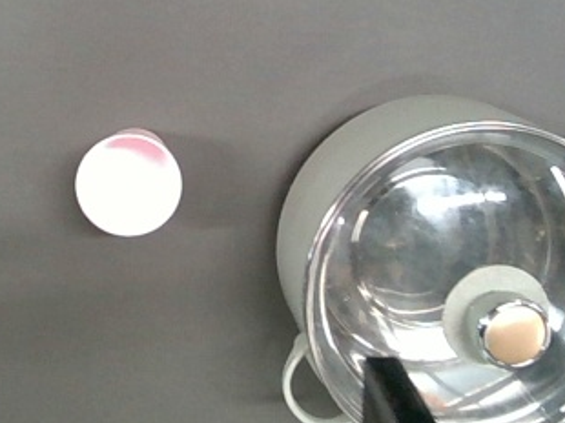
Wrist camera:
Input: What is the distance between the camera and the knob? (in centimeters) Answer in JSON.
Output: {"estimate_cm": 42.0}
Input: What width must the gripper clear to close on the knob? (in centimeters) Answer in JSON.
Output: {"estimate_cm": 4.0}
